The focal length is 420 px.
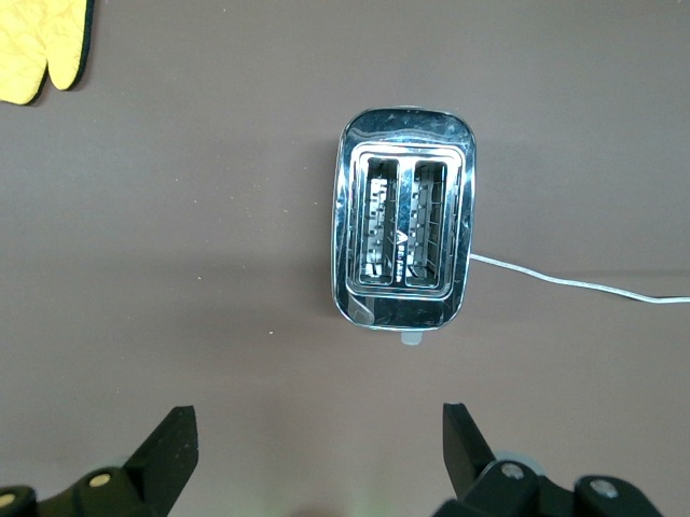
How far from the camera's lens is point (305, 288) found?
0.655m

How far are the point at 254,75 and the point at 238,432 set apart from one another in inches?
22.38

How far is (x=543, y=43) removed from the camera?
0.588 metres

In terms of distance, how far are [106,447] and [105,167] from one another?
472 millimetres

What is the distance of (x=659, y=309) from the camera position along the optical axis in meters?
0.630

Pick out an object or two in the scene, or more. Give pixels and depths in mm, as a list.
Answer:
- toaster (405, 232): 462 mm

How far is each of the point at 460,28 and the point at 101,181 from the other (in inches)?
23.09

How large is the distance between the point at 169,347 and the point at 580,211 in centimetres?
67.5

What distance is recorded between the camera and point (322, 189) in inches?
24.89

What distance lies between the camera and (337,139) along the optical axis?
2.037 ft

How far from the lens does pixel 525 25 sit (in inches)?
23.06

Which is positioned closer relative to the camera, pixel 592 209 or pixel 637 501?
pixel 637 501

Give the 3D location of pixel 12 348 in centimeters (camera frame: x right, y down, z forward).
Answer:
(-56.2, 14.8, 69.2)

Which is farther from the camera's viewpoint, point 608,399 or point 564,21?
point 608,399

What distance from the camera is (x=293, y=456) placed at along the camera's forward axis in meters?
0.695

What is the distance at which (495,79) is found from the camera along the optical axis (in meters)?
0.598

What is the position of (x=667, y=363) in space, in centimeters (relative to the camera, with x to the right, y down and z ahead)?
(49.7, 16.1, 64.1)

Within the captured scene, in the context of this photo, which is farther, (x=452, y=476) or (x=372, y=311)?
(x=372, y=311)
